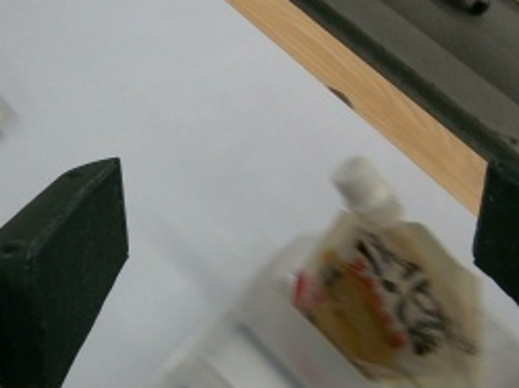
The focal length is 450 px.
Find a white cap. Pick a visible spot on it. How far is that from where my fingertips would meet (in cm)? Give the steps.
Where the fingertips would meet: at (298, 179), depth ≈ 11.2 cm
White cap: at (366, 189), depth ≈ 17.4 cm
Ahead = object depth − fingertip depth = 17.4 − 11.2 = 6.2 cm
Right of the fingertips ≈ 3.1 cm
Down from the fingertips ≈ 0.8 cm
Distance = √(ahead² + right² + down²) = √(6.2² + 3.1² + 0.8²) = 7.0 cm
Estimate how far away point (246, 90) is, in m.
0.398
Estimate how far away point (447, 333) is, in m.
0.177
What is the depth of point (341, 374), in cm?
25.6
